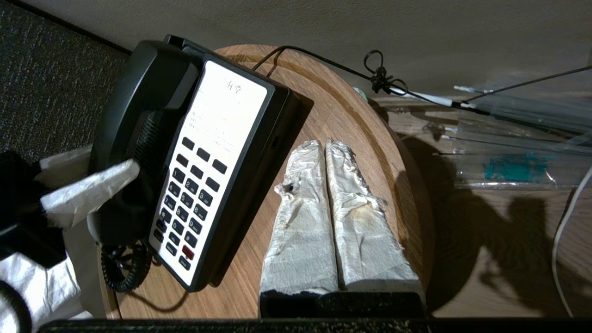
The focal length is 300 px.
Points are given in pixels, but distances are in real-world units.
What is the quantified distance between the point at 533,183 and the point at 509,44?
0.334 meters

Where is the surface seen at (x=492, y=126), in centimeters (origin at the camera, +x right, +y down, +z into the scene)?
(37.4, -7.8, 56.1)

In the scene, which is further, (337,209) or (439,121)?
(439,121)

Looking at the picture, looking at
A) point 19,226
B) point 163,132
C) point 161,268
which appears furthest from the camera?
point 161,268

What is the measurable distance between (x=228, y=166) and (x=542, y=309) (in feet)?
2.545

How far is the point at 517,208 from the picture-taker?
0.662m

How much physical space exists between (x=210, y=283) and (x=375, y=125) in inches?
9.13

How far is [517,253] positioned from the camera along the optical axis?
26.13 inches

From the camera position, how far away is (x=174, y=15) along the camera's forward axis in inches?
16.84

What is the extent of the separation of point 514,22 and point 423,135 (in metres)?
0.406

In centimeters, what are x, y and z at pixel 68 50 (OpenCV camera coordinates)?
(-37.3, -19.2, 48.2)

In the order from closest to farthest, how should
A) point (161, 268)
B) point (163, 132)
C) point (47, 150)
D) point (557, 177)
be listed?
point (163, 132), point (161, 268), point (47, 150), point (557, 177)

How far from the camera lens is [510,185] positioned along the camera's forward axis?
649 mm

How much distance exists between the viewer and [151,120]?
275 mm

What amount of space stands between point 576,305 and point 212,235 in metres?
0.787

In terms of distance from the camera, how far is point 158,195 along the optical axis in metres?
0.300

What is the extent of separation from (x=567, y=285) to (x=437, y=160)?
36.9 centimetres

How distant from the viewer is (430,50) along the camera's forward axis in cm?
46.3

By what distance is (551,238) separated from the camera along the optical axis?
0.635 meters

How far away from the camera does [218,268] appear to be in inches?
11.49

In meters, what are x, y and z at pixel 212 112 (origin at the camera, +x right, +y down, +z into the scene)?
(-0.073, -0.048, 0.260)

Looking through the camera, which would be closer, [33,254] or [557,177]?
[33,254]

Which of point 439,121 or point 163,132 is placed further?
point 439,121
